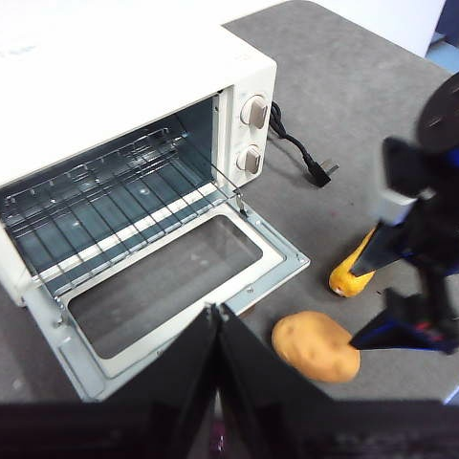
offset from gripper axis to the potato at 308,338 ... right 9.1 cm, down 18.5 cm
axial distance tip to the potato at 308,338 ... 26.7 cm
